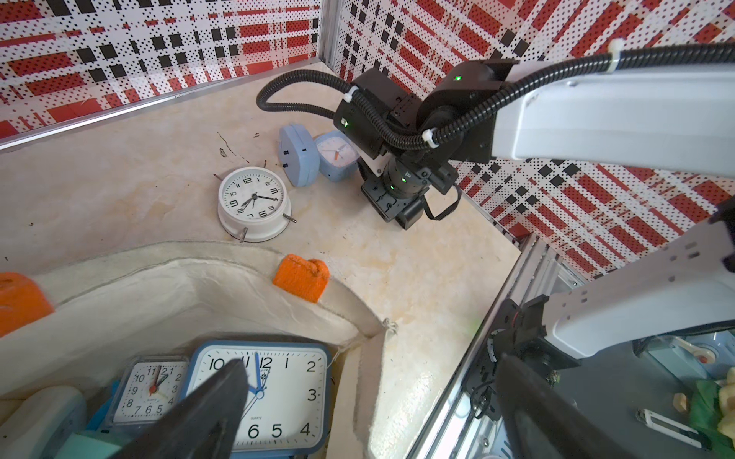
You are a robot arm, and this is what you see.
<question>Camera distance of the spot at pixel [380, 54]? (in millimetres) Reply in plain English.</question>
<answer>The camera is separated from the spot at pixel [380, 54] by 664 mm.</answer>
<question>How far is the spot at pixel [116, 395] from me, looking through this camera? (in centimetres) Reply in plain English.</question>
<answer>Looking through the camera, the spot at pixel [116, 395] is about 26.2 cm away.</answer>
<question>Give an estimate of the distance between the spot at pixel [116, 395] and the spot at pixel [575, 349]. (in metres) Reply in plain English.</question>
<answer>Going straight from the spot at pixel [116, 395] to the spot at pixel [575, 349] covers 0.515 m.</answer>
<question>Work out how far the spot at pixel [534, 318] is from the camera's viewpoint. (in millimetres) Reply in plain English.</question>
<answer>Looking through the camera, the spot at pixel [534, 318] is about 359 mm away.</answer>
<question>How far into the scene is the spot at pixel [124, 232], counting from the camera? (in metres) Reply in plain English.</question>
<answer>Looking through the camera, the spot at pixel [124, 232] is about 0.383 m away.</answer>
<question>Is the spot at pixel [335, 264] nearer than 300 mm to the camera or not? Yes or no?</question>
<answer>No.</answer>
